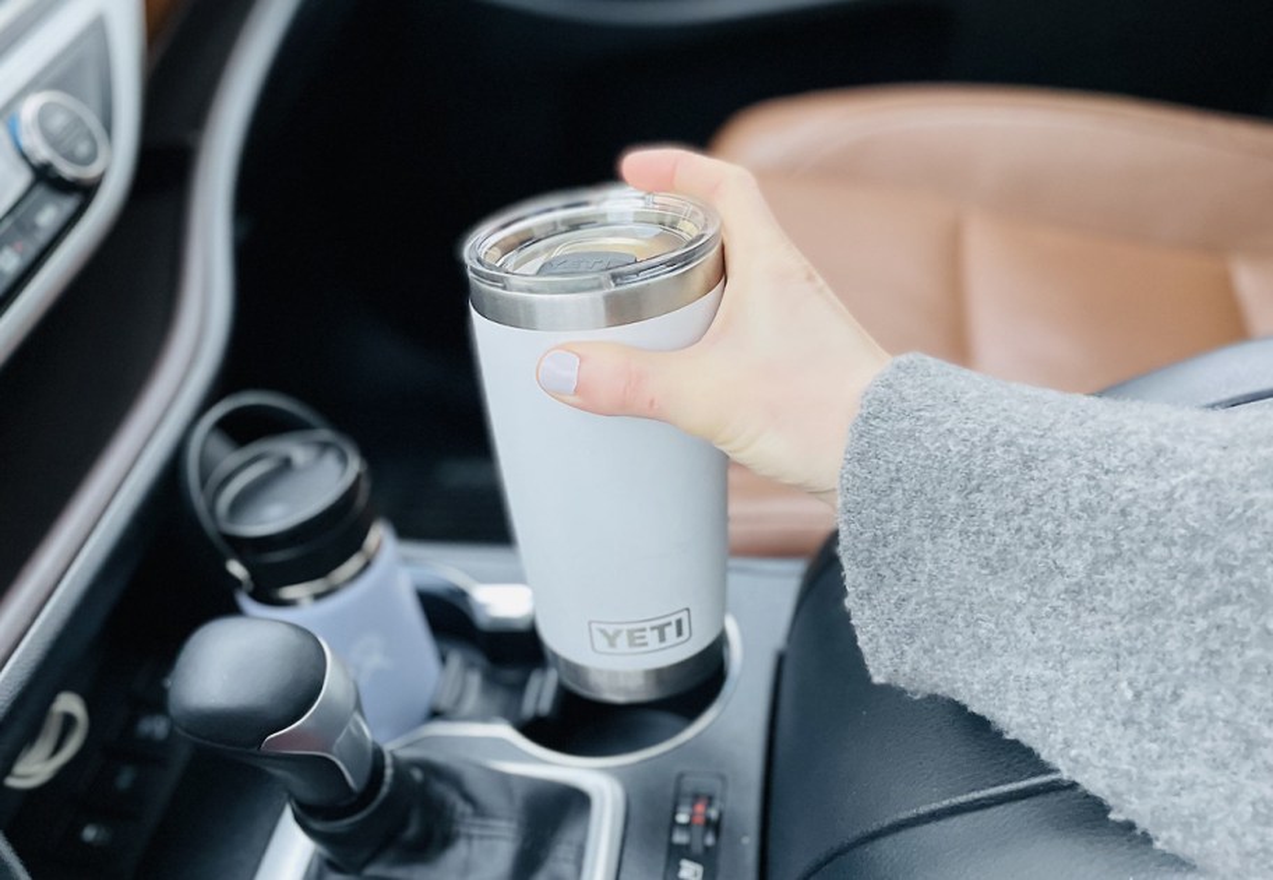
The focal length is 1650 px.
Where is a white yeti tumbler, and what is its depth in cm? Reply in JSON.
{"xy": [589, 467], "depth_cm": 56.1}
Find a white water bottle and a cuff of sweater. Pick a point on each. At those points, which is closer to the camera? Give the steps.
White water bottle: pixel (321, 558), depth ~ 66.0 cm
Cuff of sweater: pixel (912, 511), depth ~ 53.1 cm
Comparison: 53.1 < 66.0
Closer to the camera: cuff of sweater
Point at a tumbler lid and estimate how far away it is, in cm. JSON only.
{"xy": [592, 257], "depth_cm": 56.6}
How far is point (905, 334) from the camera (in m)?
0.964
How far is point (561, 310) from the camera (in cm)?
52.8
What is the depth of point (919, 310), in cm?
98.6
